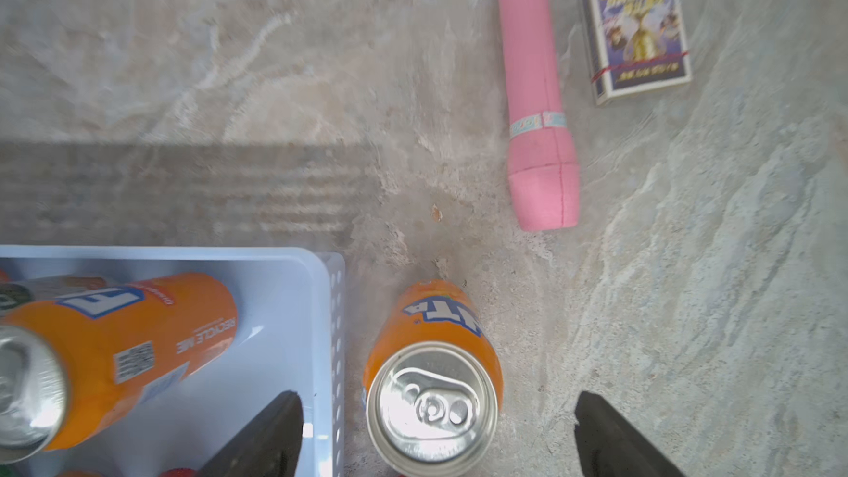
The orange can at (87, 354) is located 0.162 m from the end effector's fingertips.
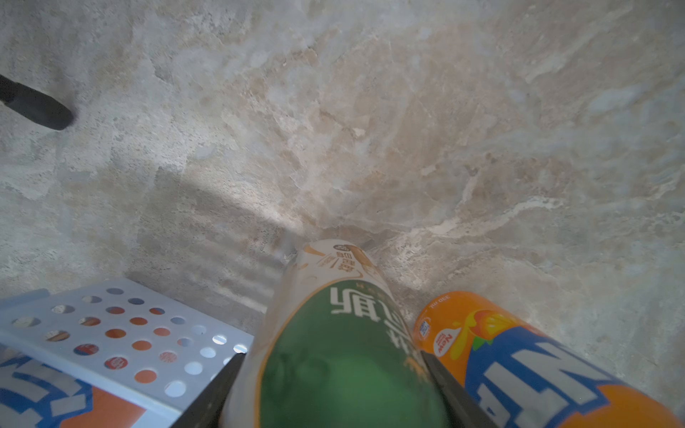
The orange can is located 0.073 m from the end effector's fingertips.
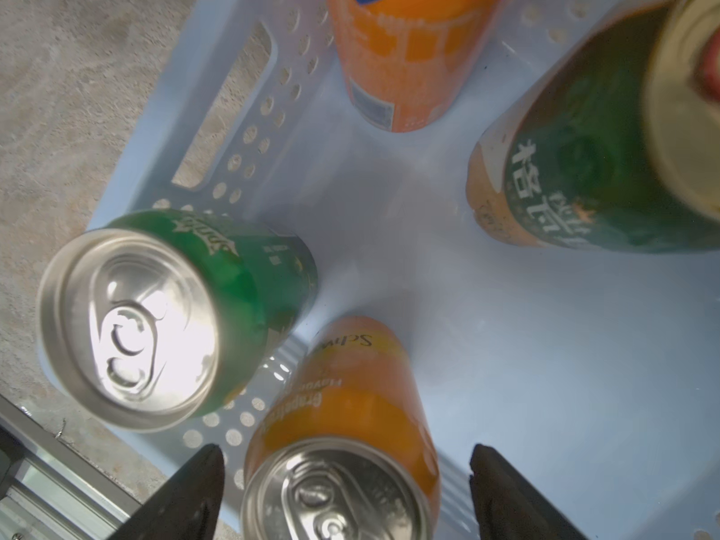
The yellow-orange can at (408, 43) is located 0.119 m from the end effector's fingertips.
